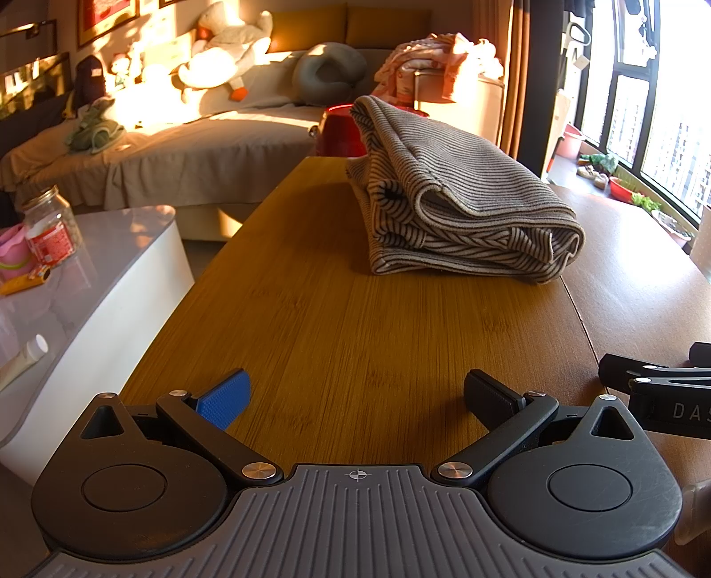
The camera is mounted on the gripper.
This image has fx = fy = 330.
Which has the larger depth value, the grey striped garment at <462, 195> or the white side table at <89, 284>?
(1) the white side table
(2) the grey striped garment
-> (1)
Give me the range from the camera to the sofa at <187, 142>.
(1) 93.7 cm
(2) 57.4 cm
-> (1)
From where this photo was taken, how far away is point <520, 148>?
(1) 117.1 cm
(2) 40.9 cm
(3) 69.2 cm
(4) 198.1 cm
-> (1)
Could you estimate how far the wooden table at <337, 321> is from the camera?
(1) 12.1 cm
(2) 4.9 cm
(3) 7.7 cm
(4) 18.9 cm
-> (4)
